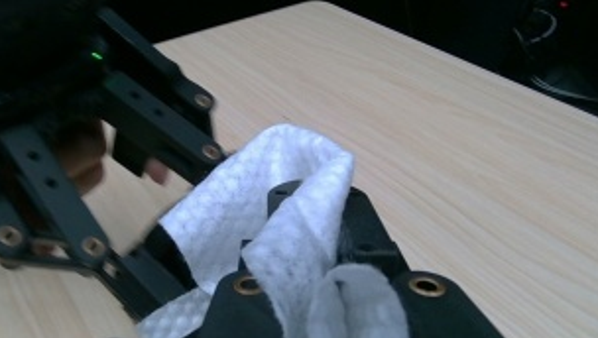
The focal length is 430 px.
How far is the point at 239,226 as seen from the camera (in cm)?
11.3

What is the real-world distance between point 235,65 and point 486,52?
1332mm

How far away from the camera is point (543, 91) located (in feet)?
5.65

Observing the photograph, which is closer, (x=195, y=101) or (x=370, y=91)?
(x=195, y=101)

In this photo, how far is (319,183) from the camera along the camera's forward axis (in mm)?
91

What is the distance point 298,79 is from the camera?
19.09 inches

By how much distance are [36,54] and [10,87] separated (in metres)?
0.01

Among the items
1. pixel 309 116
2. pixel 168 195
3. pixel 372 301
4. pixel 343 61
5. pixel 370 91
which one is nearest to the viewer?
pixel 372 301

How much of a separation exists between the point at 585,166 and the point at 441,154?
0.410 feet

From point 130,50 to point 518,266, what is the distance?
0.919 ft

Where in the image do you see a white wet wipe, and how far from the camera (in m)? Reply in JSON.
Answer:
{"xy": [288, 215], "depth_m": 0.086}

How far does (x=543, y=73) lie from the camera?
5.934ft

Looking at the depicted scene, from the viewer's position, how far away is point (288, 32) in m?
0.58

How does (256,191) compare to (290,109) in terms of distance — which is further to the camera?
(290,109)

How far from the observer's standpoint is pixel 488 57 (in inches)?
62.59

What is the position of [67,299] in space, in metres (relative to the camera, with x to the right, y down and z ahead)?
(-0.145, 0.082, 0.255)

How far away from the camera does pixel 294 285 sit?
0.246 ft

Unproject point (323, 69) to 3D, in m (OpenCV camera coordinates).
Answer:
(0.028, -0.115, 0.504)
